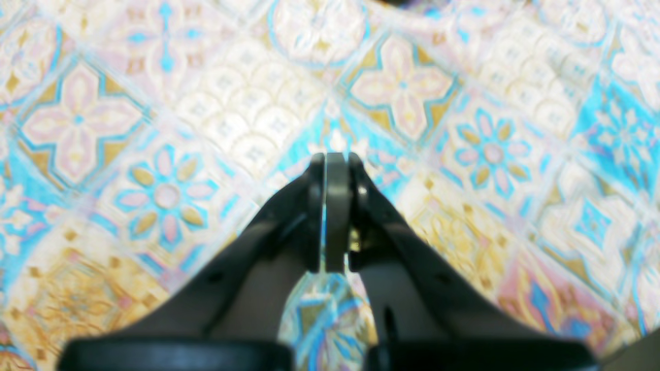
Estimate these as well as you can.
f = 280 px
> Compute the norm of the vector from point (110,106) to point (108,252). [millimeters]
107 millimeters
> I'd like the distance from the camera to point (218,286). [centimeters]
6.0 centimeters
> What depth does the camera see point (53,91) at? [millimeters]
205 millimeters
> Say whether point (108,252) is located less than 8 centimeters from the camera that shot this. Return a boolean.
false
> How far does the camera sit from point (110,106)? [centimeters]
20.6 centimeters
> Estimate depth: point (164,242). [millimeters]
187 millimeters
